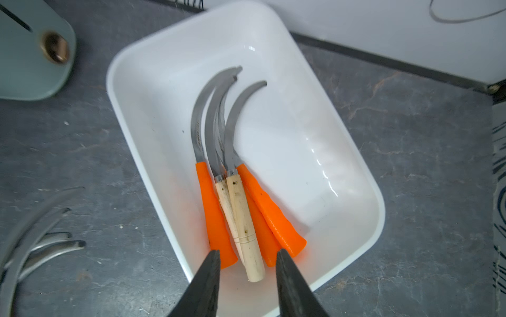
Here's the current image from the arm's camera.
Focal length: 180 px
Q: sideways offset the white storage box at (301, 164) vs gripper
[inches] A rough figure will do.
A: 3 inches right
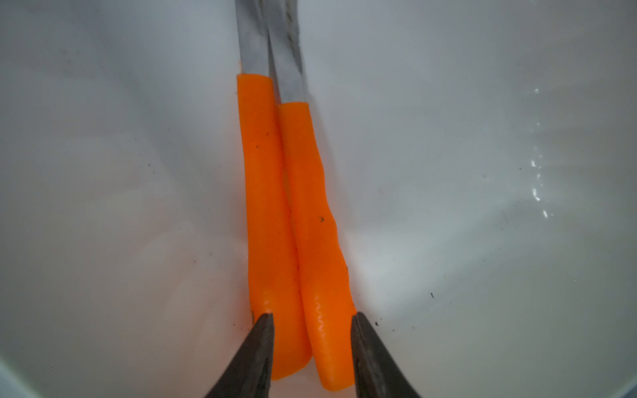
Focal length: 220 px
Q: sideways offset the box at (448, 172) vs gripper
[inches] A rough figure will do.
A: 3 inches right
